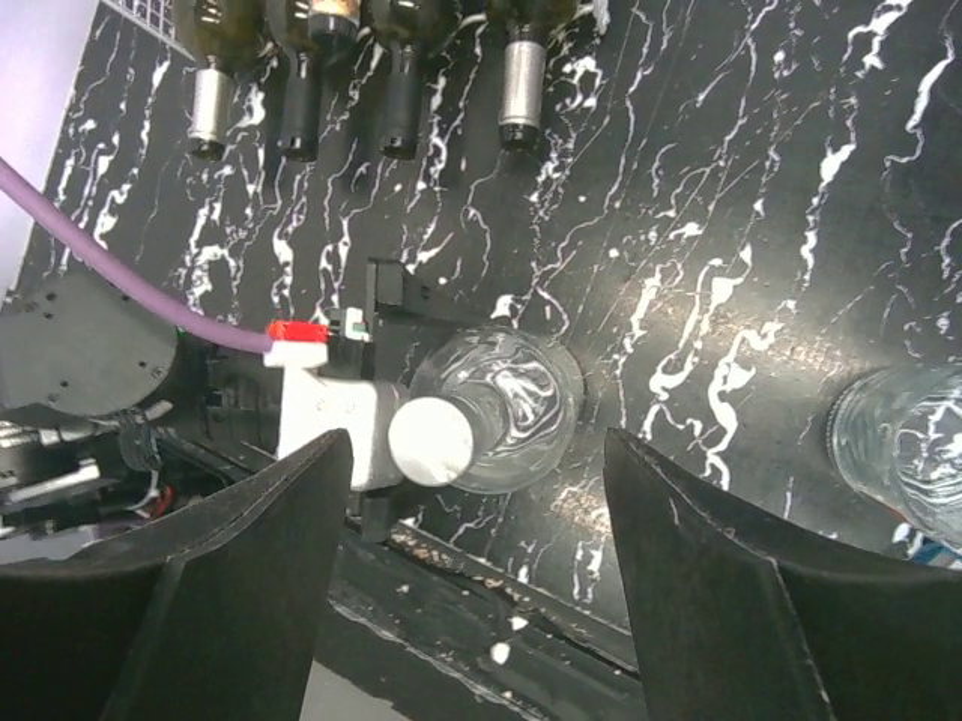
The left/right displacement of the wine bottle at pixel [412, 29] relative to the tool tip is 1.9 inches left.
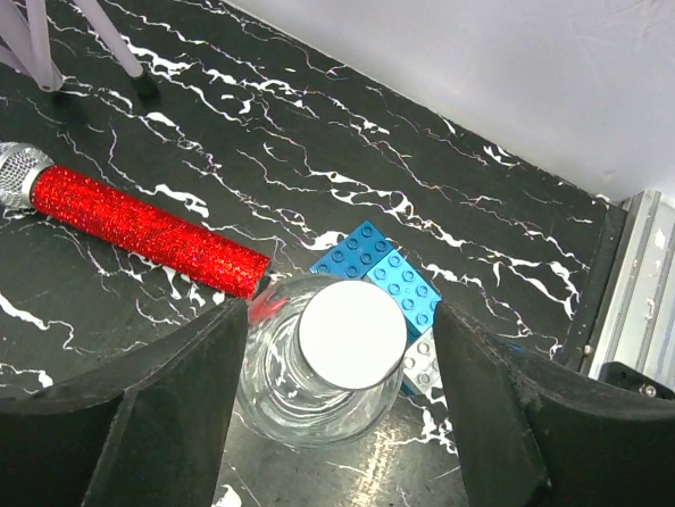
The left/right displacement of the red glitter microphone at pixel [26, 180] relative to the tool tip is 9.3 inches left.
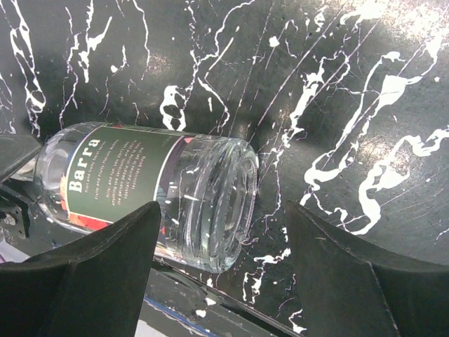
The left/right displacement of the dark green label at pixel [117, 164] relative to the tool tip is 2.5 inches left.
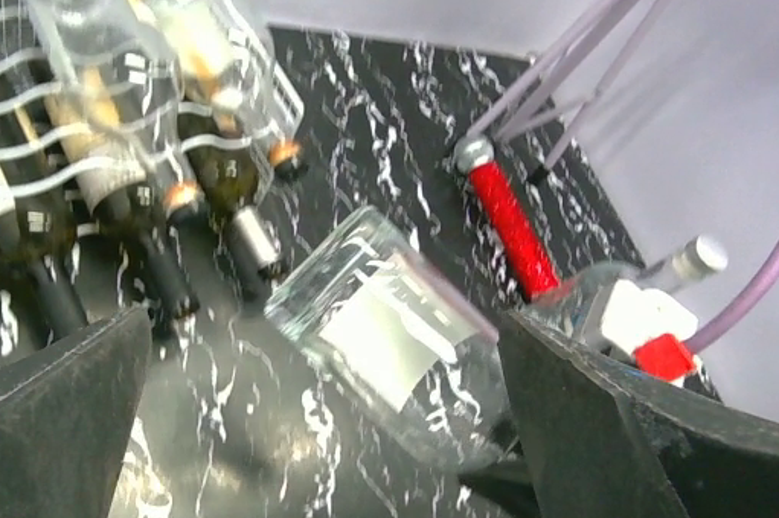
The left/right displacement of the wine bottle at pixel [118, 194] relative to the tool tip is 7.0 inches left.
